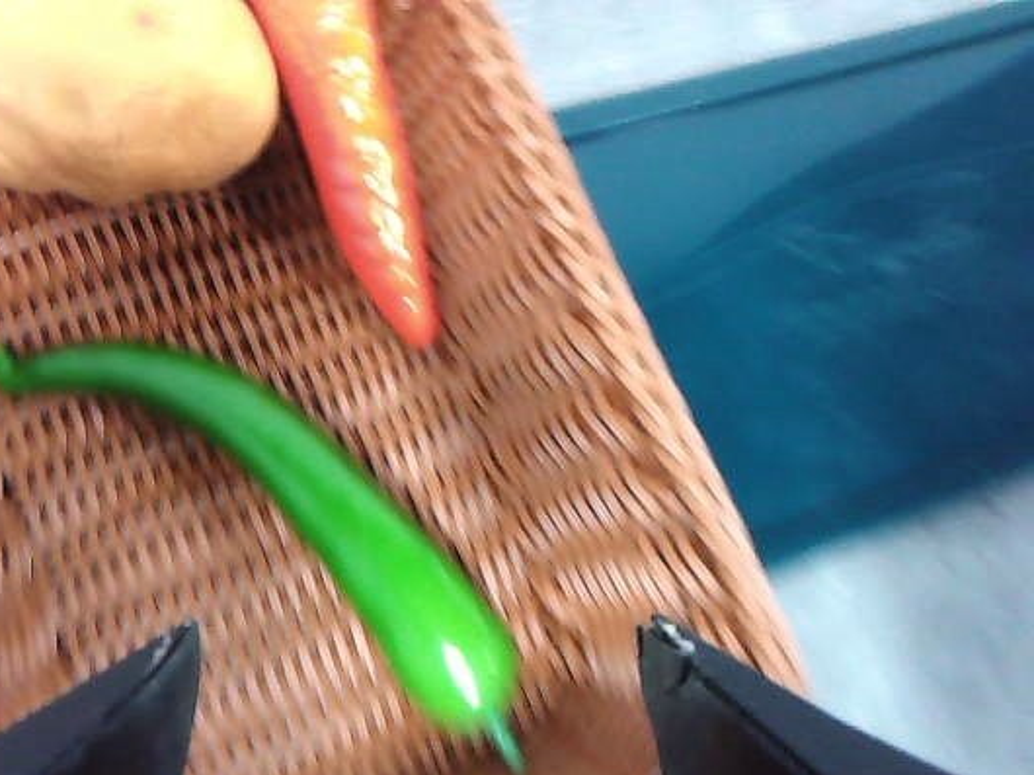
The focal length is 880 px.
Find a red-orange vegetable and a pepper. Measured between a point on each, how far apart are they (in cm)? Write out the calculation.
Red-orange vegetable: at (361, 164), depth ≈ 24.4 cm
Pepper: at (315, 498), depth ≈ 22.8 cm
Offset across the image ≈ 9.2 cm
Depth offset = 24.4 − 22.8 = 1.6 cm
Distance = √(offset across the image² + depth offset²) = √(9.2² + 1.6²) = 9.3 cm
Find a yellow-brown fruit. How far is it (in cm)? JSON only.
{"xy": [88, 88], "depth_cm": 21.5}
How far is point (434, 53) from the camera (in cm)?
24.6
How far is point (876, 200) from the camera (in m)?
0.317
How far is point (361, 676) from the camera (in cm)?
24.8
